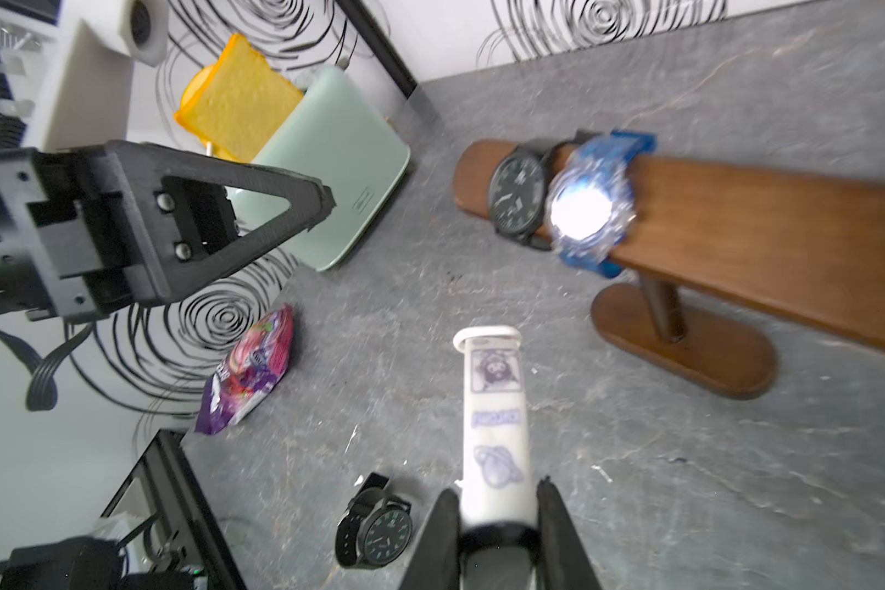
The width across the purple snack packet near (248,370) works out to 0.072m.
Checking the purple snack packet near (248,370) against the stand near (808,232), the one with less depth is the stand.
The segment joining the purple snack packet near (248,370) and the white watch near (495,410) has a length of 0.508m.
